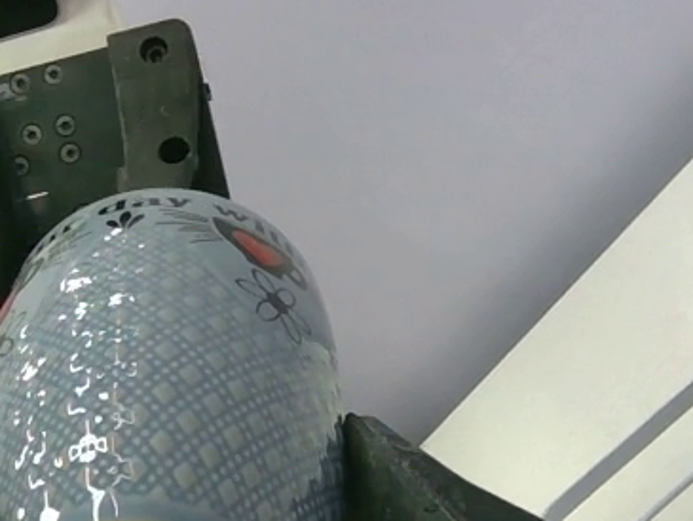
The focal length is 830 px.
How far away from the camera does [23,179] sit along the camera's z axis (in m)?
0.226

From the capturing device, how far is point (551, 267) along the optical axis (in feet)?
2.657

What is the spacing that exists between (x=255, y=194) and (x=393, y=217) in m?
0.127

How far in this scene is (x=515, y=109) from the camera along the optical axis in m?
0.774

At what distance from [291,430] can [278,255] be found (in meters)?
0.040

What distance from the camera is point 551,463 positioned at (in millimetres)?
622

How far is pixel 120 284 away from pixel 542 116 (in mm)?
694

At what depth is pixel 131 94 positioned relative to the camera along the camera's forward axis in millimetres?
214

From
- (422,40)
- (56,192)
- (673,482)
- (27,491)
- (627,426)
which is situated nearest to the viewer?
(27,491)

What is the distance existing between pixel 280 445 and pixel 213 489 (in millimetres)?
15

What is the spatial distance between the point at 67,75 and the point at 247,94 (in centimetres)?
50.3

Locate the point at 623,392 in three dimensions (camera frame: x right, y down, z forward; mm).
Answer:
(189, 93, 618)

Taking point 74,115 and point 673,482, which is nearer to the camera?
point 74,115

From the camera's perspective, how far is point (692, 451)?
537 millimetres

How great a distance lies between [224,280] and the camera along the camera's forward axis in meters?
0.134

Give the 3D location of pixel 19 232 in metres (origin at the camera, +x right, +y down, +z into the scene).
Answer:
(-0.088, -0.008, 0.213)

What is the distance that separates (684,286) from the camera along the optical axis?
65.2cm

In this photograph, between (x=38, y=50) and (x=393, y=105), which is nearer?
(x=38, y=50)

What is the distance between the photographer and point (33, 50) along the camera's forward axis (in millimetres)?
242

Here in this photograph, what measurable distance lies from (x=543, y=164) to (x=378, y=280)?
176mm

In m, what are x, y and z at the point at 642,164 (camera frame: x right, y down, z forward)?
(0.255, -0.083, 0.805)

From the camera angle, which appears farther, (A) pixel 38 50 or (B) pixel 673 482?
(B) pixel 673 482

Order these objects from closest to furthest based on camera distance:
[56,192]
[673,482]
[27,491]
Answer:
[27,491] < [56,192] < [673,482]
